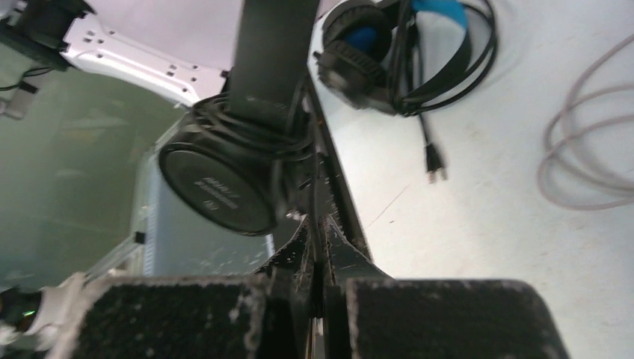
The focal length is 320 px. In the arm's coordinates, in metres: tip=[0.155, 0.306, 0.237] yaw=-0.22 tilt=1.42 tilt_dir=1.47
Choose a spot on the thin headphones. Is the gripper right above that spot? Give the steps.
Thin headphones: at (362, 22)
Going straight down, the gripper lands at: (464, 286)
Error right in the image ≈ -0.033 m
Error up in the image ≈ 0.324 m
Image right, in the arm's axes = (cos(yaw), sin(yaw)) = (cos(-0.22), sin(-0.22)) = (0.976, -0.218)
Image up, in the arm's axes = (-sin(yaw), cos(yaw)) = (0.218, 0.976)
Move = error right × image right + error up × image up = -0.033 × (0.976, -0.218) + 0.324 × (0.218, 0.976) = (0.038, 0.323) m
Target = tip + move = (0.155, 0.306) + (0.038, 0.323) = (0.193, 0.629) m
Distance to move = √(0.038² + 0.323²) = 0.325 m
Lined up (within 0.02 m)? 0.325 ≥ 0.02, so no
